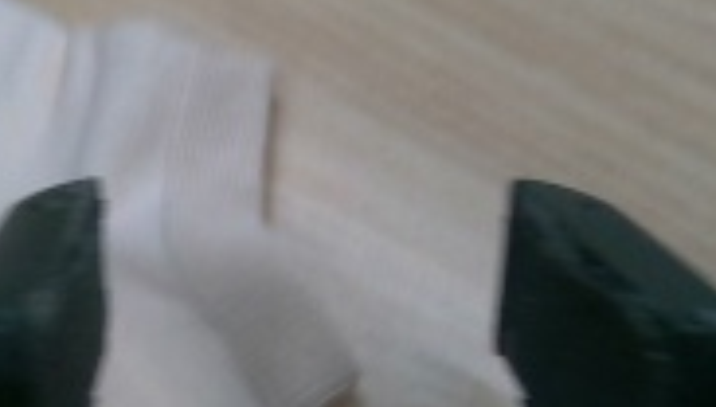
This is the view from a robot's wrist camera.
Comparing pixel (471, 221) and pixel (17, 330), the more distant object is pixel (471, 221).
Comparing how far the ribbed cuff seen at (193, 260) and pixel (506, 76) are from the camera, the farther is pixel (506, 76).
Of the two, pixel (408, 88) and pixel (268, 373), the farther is pixel (408, 88).
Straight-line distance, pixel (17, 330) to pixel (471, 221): 3.7 in.
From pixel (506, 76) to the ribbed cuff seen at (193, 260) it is 2.6 in.
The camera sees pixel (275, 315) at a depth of 5.4 in.
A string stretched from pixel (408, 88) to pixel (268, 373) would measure 2.4 in.
